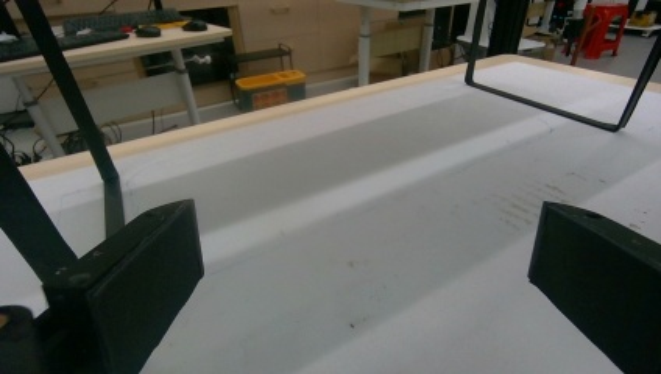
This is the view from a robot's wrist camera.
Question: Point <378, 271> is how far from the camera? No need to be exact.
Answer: 32 cm

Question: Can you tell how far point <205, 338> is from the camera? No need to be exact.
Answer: 27 cm

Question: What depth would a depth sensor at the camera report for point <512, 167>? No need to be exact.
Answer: 47 cm

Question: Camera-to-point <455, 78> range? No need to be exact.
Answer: 82 cm

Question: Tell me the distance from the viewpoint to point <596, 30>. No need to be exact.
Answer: 360 cm

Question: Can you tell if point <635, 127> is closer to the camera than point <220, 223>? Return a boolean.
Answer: false

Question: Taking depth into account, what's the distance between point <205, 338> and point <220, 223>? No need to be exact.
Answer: 15 cm

